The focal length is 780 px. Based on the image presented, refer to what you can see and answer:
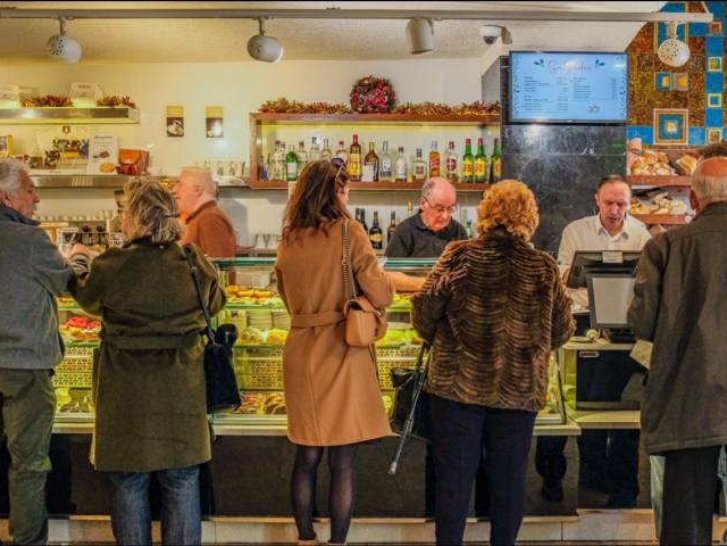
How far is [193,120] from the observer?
7147 mm

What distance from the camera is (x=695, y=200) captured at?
2.81m

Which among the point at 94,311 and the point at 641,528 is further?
the point at 641,528

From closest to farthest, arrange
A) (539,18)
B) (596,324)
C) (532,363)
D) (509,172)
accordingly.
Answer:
1. (532,363)
2. (596,324)
3. (539,18)
4. (509,172)

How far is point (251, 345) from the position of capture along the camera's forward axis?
3809mm

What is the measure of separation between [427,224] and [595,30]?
85.4 inches

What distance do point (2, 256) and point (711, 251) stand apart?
2.72 meters

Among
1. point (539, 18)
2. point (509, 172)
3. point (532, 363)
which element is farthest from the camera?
point (509, 172)

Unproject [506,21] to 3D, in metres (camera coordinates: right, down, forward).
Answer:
(1.03, -1.82, 5.69)

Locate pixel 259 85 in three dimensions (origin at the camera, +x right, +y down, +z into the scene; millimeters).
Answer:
(-946, -1700, 7131)

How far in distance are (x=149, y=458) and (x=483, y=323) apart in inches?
56.0

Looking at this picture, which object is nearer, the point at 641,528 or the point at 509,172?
the point at 641,528

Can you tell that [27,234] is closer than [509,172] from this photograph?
Yes

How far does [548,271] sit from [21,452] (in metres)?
2.34

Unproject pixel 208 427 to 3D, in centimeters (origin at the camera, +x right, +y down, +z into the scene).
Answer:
(-65, 65, 329)

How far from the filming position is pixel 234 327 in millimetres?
3551

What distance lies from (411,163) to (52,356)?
4.20 meters

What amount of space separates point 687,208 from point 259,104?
3.85 metres

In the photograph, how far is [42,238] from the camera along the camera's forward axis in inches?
129

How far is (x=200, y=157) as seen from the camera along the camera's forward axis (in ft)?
23.5

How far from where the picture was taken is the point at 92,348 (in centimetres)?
391

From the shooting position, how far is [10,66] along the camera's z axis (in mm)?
7165

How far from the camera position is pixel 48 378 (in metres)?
3.39
